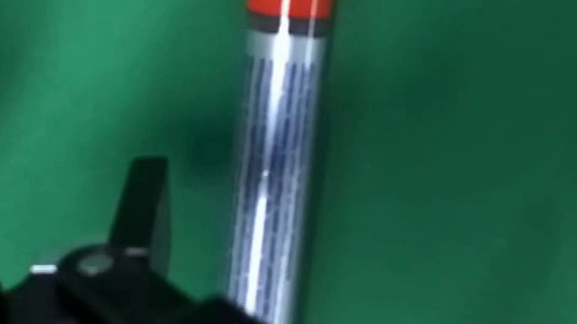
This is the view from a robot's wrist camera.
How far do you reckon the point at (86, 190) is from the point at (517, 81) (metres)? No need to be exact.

0.10

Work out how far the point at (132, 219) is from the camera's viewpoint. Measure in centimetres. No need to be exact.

13

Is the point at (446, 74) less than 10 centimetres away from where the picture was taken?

No.

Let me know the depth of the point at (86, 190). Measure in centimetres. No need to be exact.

18

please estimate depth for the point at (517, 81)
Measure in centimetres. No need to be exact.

18

